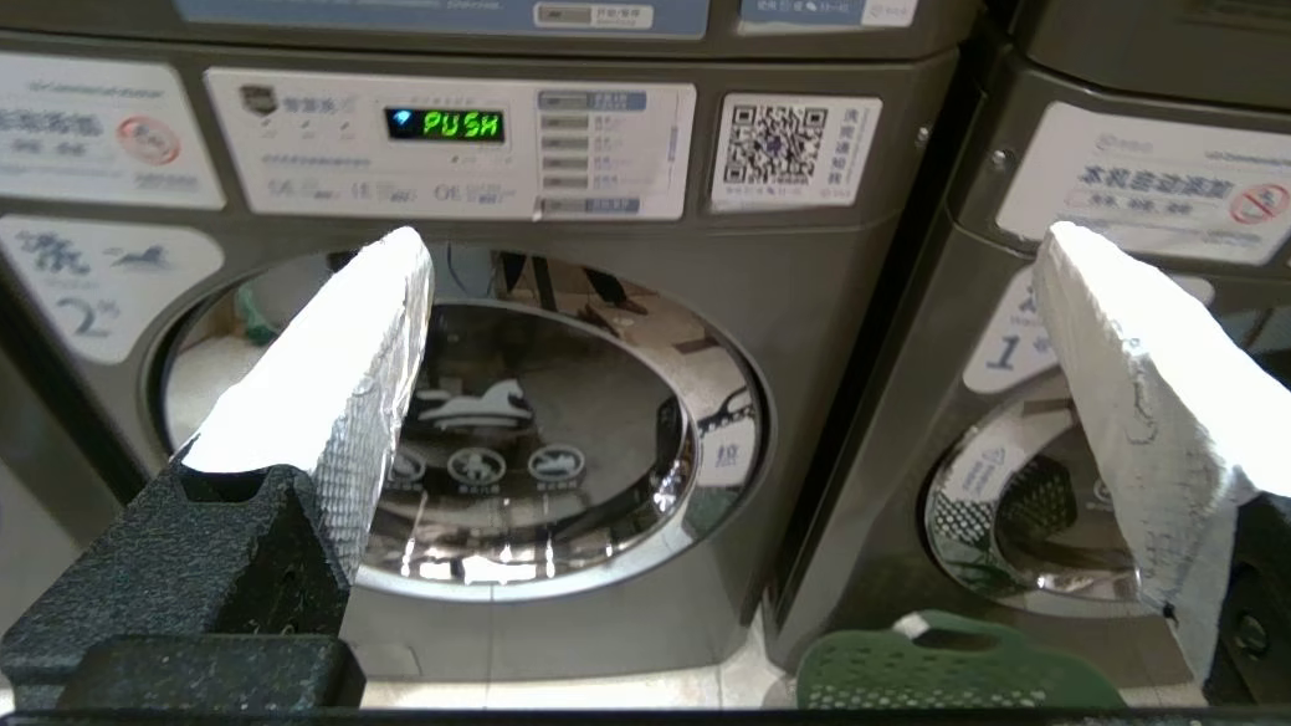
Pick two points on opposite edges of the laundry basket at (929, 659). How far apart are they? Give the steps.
Actual size ≈ 33.4 cm
Edge pixels: (802, 659), (1081, 659)
Size in the image = 1081 - 802 = 279 px
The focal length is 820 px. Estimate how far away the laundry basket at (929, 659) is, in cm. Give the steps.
Depth = focal length * actual size / size in the image = 820 * 33.4 / 279 = 98.2 cm
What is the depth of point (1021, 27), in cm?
50.8
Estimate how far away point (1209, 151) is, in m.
0.519
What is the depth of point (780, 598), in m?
1.129
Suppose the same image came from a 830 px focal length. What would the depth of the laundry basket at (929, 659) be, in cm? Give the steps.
Depth = focal length * actual size / size in the image = 830 * 33.4 / 279 = 99.4 cm
